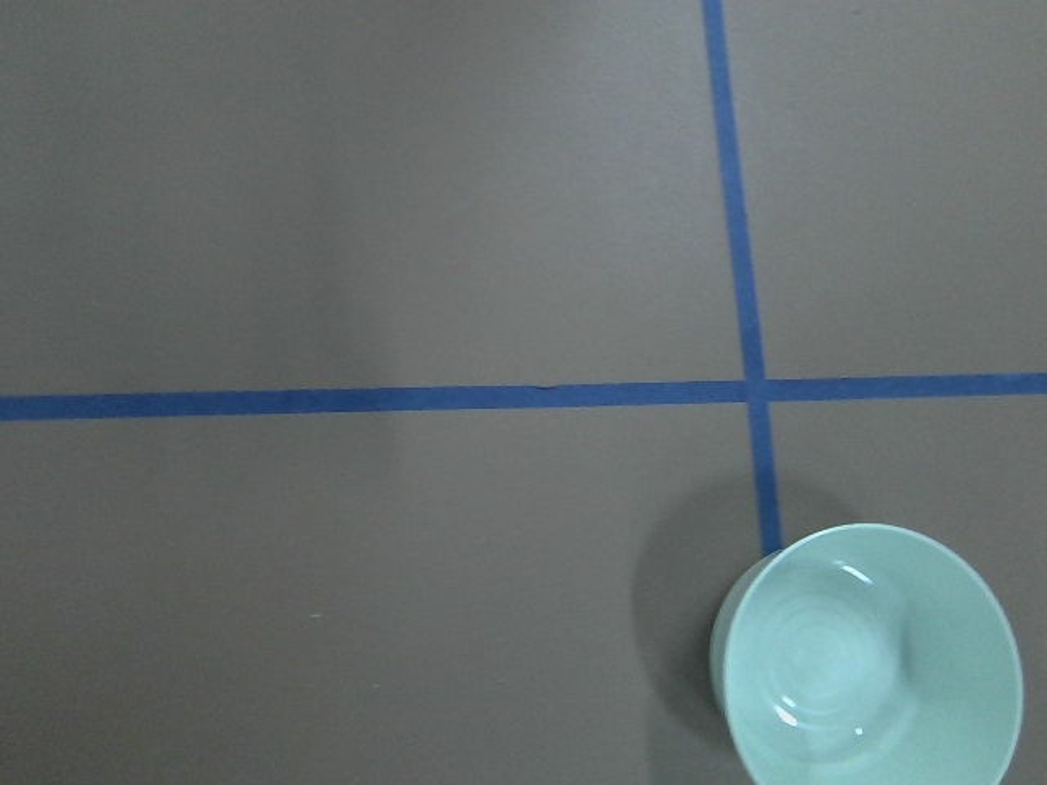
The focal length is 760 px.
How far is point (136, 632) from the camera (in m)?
0.310
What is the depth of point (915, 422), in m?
0.355
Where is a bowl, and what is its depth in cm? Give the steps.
Location: (862, 658)
Edge pixels: (710, 654), (1018, 654)
Size in pixels = 1018 - 710 = 308 px
Real size ~ 12.5 cm
Depth = focal length * real size / size in pixels = 760 * 12.5 / 308 = 30.8 cm
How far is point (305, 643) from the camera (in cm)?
31.6
